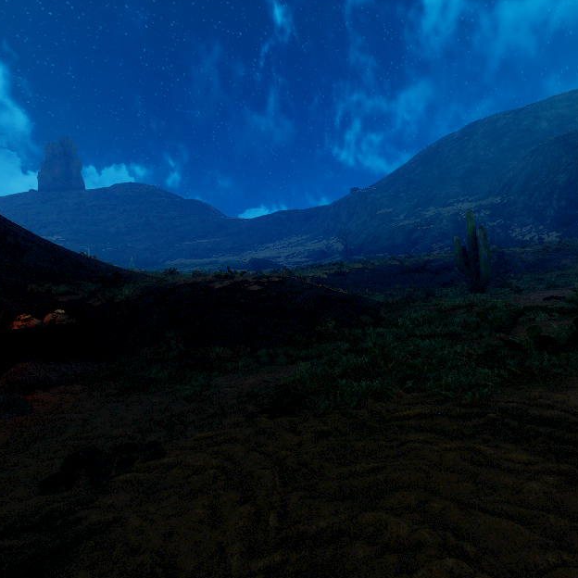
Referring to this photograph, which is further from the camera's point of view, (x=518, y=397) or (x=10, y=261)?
(x=10, y=261)

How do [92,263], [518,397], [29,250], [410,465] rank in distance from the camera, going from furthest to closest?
[92,263], [29,250], [518,397], [410,465]

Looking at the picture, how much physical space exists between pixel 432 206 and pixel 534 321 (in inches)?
2474

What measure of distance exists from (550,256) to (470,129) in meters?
77.5

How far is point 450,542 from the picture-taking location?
115 centimetres

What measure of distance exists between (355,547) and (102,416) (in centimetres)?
375

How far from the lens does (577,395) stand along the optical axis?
2.29 metres

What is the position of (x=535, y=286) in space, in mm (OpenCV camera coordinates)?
(11477, -111, 13826)

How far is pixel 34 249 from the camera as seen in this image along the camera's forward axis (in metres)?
10.0

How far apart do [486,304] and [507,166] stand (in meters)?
66.6

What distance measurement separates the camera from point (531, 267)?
1975 cm

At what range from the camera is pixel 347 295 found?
10.0 metres

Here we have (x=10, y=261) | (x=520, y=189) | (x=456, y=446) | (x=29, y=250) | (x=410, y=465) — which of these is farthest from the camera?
(x=520, y=189)

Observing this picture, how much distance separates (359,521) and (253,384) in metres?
3.12

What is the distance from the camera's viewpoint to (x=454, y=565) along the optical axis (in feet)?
3.40

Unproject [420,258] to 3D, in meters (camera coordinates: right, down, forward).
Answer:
(10.75, -2.45, 24.13)

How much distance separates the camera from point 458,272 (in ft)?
69.4

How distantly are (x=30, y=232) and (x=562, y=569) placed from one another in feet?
47.4

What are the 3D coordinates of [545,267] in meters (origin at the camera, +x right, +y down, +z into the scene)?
(16.65, -1.42, 19.33)

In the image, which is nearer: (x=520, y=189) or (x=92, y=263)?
(x=92, y=263)

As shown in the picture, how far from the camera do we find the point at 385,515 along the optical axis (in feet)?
4.32

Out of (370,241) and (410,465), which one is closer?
(410,465)

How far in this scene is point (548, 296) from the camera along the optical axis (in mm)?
7956
